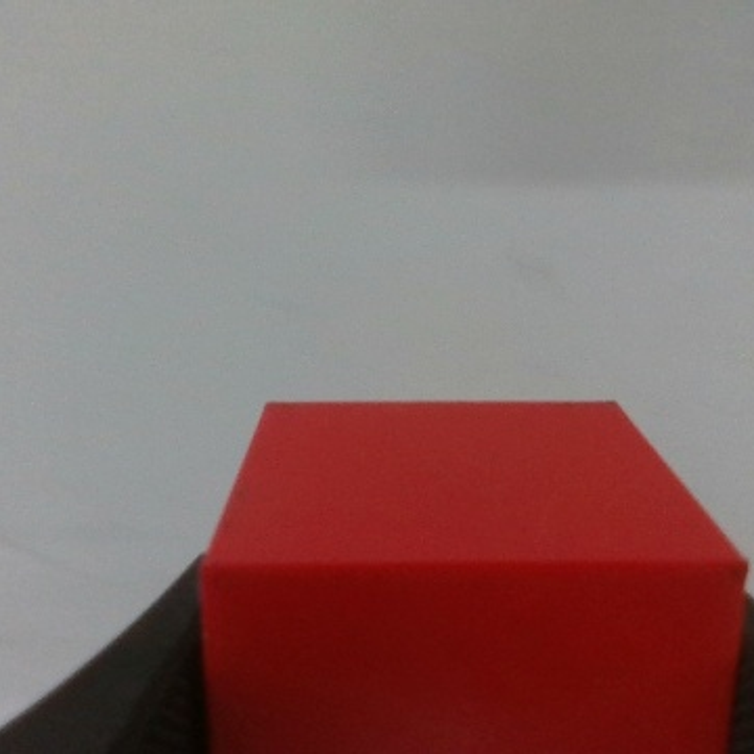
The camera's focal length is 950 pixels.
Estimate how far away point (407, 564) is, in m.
0.097
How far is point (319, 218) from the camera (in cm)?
22.0
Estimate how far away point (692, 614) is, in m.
0.101
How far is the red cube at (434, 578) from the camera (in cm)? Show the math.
Actual size: about 6.0 cm
Endpoints: (202, 578), (744, 578)
Size in the image = 744 - 202 = 542 px
Distance from the camera = focal length * actual size / size in the image = 950 * 6.0 / 542 = 10.5 cm
